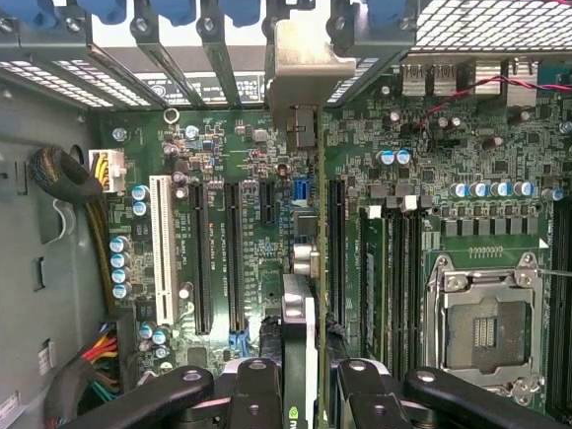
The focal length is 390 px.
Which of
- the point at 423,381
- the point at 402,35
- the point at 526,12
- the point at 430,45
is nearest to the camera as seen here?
the point at 423,381

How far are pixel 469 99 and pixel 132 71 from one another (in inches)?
7.03

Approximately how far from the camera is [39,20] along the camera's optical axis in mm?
111

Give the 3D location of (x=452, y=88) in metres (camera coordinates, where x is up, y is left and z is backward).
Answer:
(0.071, -0.093, -0.218)

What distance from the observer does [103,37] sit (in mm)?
120

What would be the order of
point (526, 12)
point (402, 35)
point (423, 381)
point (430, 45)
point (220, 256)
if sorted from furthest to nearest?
point (220, 256) → point (430, 45) → point (526, 12) → point (402, 35) → point (423, 381)

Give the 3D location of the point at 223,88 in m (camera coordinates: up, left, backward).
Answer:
(0.060, 0.030, -0.183)

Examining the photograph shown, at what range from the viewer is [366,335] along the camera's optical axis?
242 millimetres

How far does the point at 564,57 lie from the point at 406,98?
8.3cm

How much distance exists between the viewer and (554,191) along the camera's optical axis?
0.235 m

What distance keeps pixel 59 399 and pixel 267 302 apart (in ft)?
0.382

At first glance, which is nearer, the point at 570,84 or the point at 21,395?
the point at 21,395

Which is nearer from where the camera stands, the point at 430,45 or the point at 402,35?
the point at 402,35

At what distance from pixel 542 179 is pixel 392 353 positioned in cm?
14.3

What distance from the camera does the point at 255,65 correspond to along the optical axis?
0.153 metres

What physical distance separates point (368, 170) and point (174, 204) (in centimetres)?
11.8

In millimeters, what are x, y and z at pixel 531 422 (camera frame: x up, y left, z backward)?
(-43, -51, -81)

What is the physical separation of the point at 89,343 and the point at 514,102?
0.257m

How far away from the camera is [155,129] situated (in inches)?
8.87

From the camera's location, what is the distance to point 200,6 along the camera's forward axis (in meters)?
0.116

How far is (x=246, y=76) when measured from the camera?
16.6 centimetres

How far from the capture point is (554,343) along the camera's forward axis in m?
0.249
